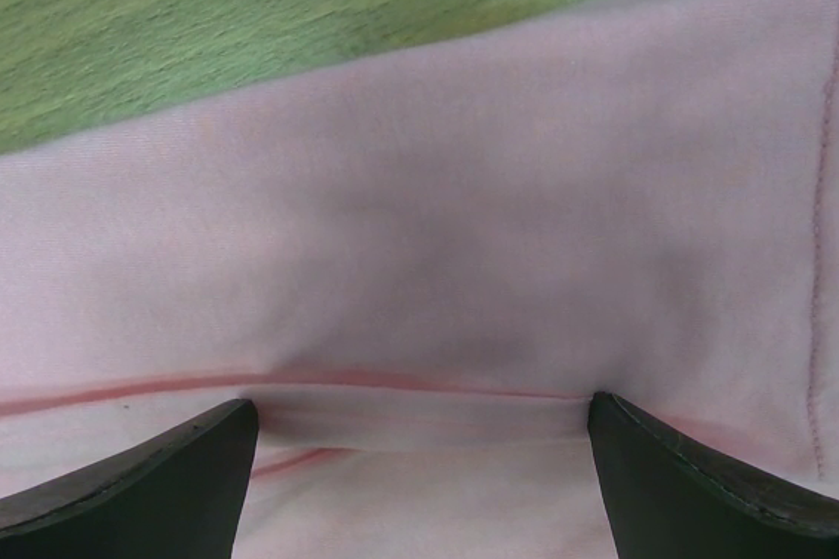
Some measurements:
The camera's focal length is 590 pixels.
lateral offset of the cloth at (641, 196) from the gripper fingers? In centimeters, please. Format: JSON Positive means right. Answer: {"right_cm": 5.0}
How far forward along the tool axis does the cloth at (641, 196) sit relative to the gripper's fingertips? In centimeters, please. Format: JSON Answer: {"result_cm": 2.6}
